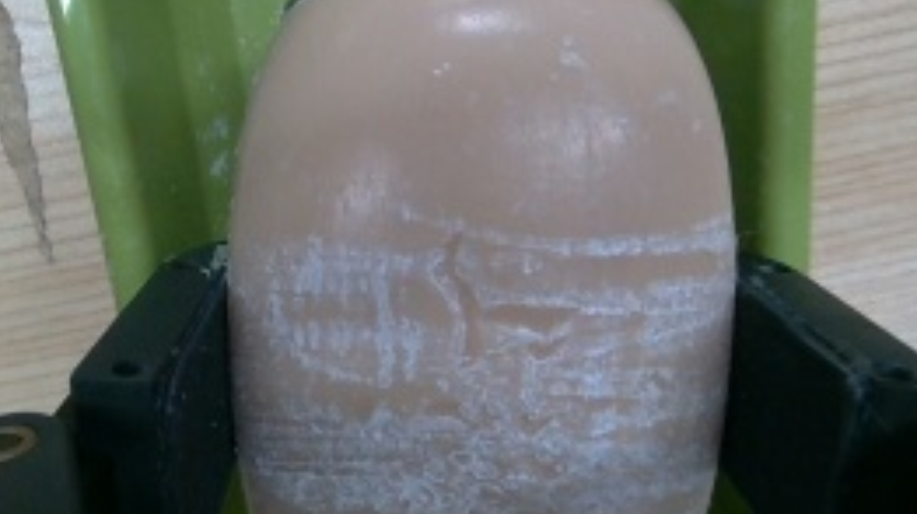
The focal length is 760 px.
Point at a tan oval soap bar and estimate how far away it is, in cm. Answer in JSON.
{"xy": [481, 281], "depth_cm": 6.7}
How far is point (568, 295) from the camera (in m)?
0.069
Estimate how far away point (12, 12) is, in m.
0.124
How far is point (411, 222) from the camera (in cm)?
6.7
